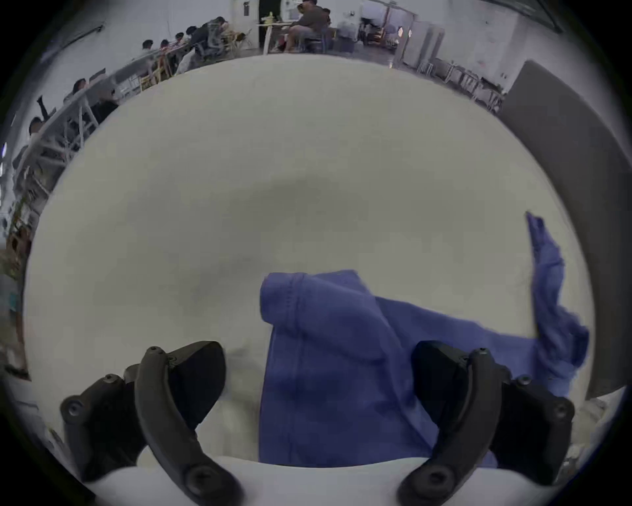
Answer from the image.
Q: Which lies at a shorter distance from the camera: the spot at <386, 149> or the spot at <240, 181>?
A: The spot at <240, 181>
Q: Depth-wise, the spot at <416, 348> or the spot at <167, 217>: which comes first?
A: The spot at <416, 348>
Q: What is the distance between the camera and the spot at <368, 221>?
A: 142 mm
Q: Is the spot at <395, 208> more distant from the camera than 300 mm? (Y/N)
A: N
